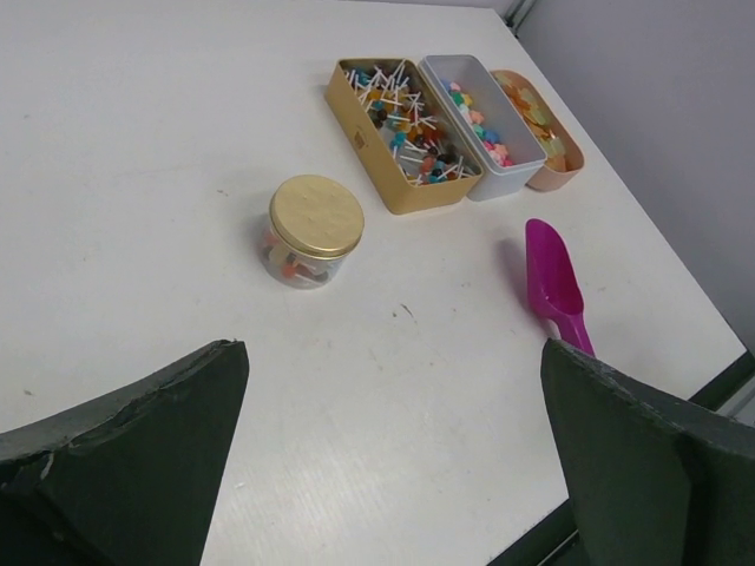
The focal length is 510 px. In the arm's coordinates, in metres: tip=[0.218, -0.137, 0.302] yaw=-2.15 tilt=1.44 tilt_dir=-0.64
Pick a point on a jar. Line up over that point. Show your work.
Jar: pixel (314, 226)
Going straight down, the gripper lands at: (228, 497)
Error right in the image: about 0.026 m
Error up in the image: about 0.211 m
Image right, in the arm's axes = (cos(yaw), sin(yaw)) = (cos(-2.15), sin(-2.15)) = (-0.547, -0.837)
Image up, in the arm's axes = (-sin(yaw), cos(yaw)) = (0.837, -0.547)
Move = error right * image right + error up * image up = 0.026 * (-0.547, -0.837) + 0.211 * (0.837, -0.547) = (0.162, -0.137) m
New position = tip + move = (0.218, -0.137) + (0.162, -0.137) = (0.380, -0.274) m
Distance to move = sqrt(0.162^2 + (-0.137)^2) = 0.212 m
Lined up to begin with (within 0.02 m)? 0.212 >= 0.02, so no
